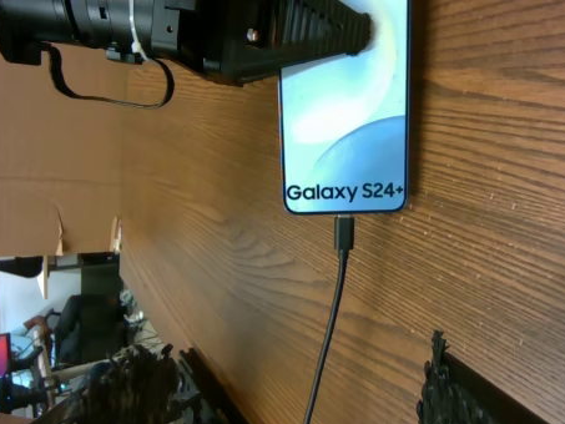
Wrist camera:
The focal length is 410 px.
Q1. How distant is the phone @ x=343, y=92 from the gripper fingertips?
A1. 6.9 inches

